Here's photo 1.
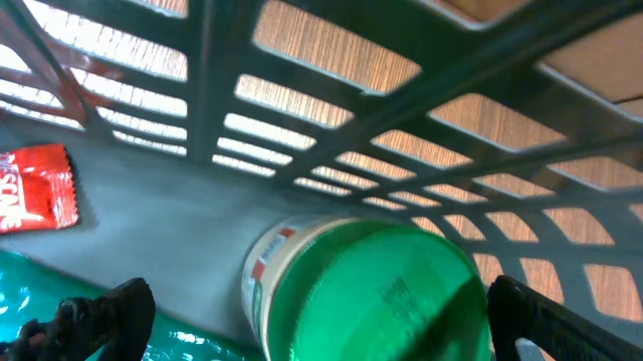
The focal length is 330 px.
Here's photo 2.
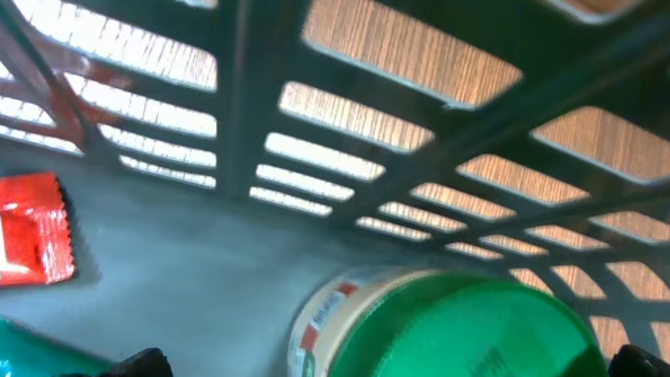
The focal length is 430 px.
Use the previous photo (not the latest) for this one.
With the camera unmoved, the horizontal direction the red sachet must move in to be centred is right.
